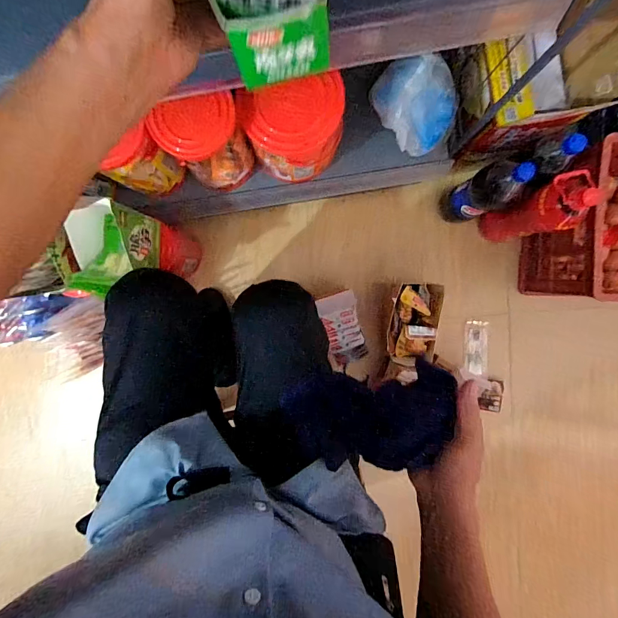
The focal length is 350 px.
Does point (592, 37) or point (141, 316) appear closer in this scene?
point (141, 316)

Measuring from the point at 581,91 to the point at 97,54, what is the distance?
2.534ft

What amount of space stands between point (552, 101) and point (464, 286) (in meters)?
0.420

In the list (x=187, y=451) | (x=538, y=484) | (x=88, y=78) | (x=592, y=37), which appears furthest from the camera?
(x=538, y=484)

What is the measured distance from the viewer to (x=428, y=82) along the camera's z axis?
63.3 centimetres

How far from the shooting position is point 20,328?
0.748 meters

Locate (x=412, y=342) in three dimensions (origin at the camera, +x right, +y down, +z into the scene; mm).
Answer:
(239, 77, 814)

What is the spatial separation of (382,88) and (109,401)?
684mm

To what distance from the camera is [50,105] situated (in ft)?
0.677

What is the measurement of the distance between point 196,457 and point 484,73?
75.8 cm

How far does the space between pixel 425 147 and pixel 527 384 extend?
0.673 m

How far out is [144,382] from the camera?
0.464 metres

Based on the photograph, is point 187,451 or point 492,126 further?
point 492,126

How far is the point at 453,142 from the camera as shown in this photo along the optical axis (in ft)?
2.339

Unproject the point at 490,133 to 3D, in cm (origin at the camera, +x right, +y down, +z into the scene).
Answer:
(32.7, -31.6, 63.5)

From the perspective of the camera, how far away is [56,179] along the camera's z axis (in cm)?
21.7

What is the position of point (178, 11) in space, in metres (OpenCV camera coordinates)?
(-0.088, -0.201, 0.237)

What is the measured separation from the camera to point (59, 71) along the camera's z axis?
0.204 metres

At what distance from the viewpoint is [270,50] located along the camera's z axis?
0.249 meters

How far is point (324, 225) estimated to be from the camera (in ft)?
2.948

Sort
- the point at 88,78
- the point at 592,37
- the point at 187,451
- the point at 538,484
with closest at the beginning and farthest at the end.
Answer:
the point at 88,78
the point at 187,451
the point at 592,37
the point at 538,484

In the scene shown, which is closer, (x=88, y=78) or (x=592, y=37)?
(x=88, y=78)

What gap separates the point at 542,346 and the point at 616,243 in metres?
0.292
